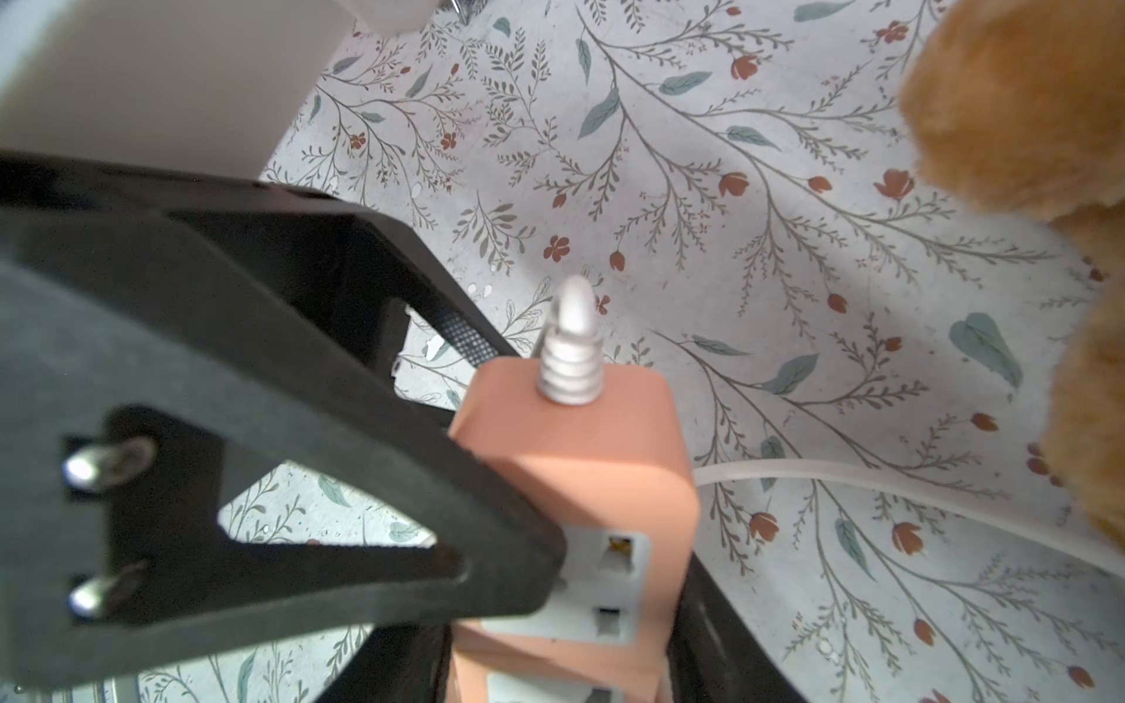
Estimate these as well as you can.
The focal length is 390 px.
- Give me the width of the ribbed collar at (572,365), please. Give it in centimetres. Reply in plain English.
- Edge to edge, the ribbed collar at (572,365) spans 1.1 cm.
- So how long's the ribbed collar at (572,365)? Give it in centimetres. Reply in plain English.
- Lengthwise, the ribbed collar at (572,365) comes in at around 2.6 cm.
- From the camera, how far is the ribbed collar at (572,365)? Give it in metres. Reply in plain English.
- The estimated depth of the ribbed collar at (572,365) from the camera is 0.073 m.
